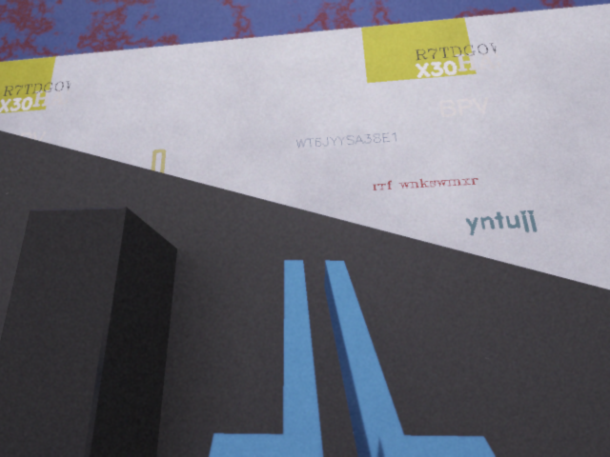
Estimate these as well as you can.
Looking at this photo, what's the depth of the block at <83, 339>, in centimetres? Leave out the unit.
Answer: 14
What depth would a depth sensor at the camera report for the spot at pixel <66, 11>, in centimetres? Leave out the unit.
Answer: 108
Depth reading at the spot at pixel <449, 409>, in centimetres? Leave out the unit.
Answer: 18
What's the camera depth reading for the spot at pixel <205, 246>, in centimetres? Leave out the unit.
Answer: 21
Which is nearer to us in this shot, the spot at pixel <52, 32> or the spot at pixel <358, 203>?
Answer: spot at pixel <358, 203>
What depth does the camera see the spot at pixel <386, 292> at, in centimetres? Leave out the unit.
Answer: 20
